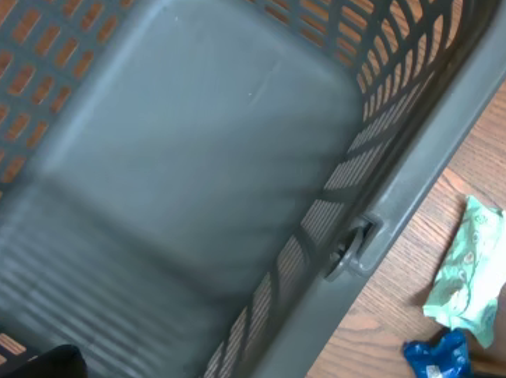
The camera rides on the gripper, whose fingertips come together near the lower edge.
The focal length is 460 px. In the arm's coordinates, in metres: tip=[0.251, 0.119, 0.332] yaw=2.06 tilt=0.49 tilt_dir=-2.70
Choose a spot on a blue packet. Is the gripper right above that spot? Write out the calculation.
Blue packet: pixel (439, 363)
Where the gripper would land: (311, 311)
Offset right in the image ≈ 0.122 m
Offset up in the image ≈ -0.092 m
Image right, in the arm's axes = (cos(yaw), sin(yaw)) = (cos(2.06), sin(2.06)) = (-0.470, 0.883)
Image up, in the arm's axes = (-sin(yaw), cos(yaw)) = (-0.883, -0.470)
Move = offset right × image right + offset up × image up = 0.122 × (-0.470, 0.883) + (-0.092) × (-0.883, -0.470) = (0.024, 0.151) m
Goal = tip + move = (0.251, 0.119) + (0.024, 0.151) = (0.275, 0.270) m
Distance to move = √(0.024² + 0.151²) = 0.153 m
Lined up (within 0.02 m)? 0.153 ≥ 0.02, so no
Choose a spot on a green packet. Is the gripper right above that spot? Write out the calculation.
Green packet: pixel (495, 244)
Where the gripper would land: (311, 311)
Offset right in the image ≈ 0.166 m
Offset up in the image ≈ 0.017 m
Image right, in the arm's axes = (cos(yaw), sin(yaw)) = (cos(2.06), sin(2.06)) = (-0.470, 0.883)
Image up, in the arm's axes = (-sin(yaw), cos(yaw)) = (-0.883, -0.470)
Move = offset right × image right + offset up × image up = 0.166 × (-0.470, 0.883) + 0.017 × (-0.883, -0.470) = (-0.093, 0.139) m
Goal = tip + move = (0.251, 0.119) + (-0.093, 0.139) = (0.158, 0.258) m
Distance to move = √((-0.093)² + 0.139²) = 0.167 m
Lined up (within 0.02 m)? 0.167 ≥ 0.02, so no
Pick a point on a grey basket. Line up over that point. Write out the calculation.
Grey basket: pixel (182, 124)
Where the gripper would land: (311, 311)
Offset right in the image ≈ -0.117 m
Offset up in the image ≈ 0.122 m
Image right, in the arm's axes = (cos(yaw), sin(yaw)) = (cos(2.06), sin(2.06)) = (-0.470, 0.883)
Image up, in the arm's axes = (-sin(yaw), cos(yaw)) = (-0.883, -0.470)
Move = offset right × image right + offset up × image up = -0.117 × (-0.470, 0.883) + 0.122 × (-0.883, -0.470) = (-0.053, -0.161) m
Goal = tip + move = (0.251, 0.119) + (-0.053, -0.161) = (0.198, -0.042) m
Distance to move = √((-0.053)² + (-0.161)²) = 0.169 m
Lined up before moving (within 0.02 m)? 0.169 ≥ 0.02, so no
